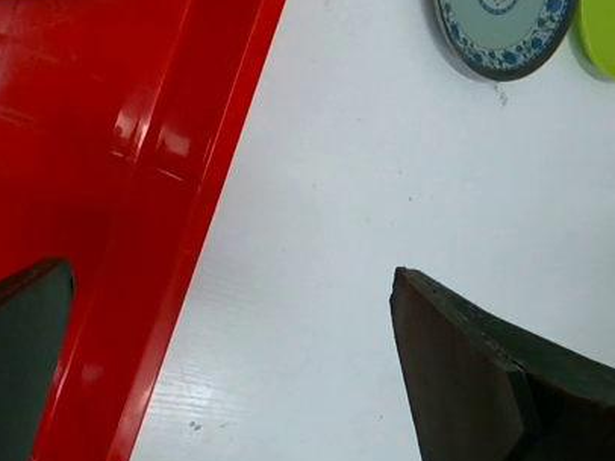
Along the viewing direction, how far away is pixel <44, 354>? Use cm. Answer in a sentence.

The estimated depth of pixel <44, 354> from the camera is 12.9 centimetres.

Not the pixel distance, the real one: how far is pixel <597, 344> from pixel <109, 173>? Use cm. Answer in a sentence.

Pixel <597, 344> and pixel <109, 173> are 53.1 centimetres apart.

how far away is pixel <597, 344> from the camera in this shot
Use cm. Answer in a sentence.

Relative to the camera, pixel <597, 344> sits at a depth of 63.5 centimetres.

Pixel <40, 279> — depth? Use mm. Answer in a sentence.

Pixel <40, 279> has a depth from the camera of 124 millimetres.

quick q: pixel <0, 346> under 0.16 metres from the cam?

yes

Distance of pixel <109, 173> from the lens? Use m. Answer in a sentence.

Pixel <109, 173> lies at roughly 0.321 metres from the camera.

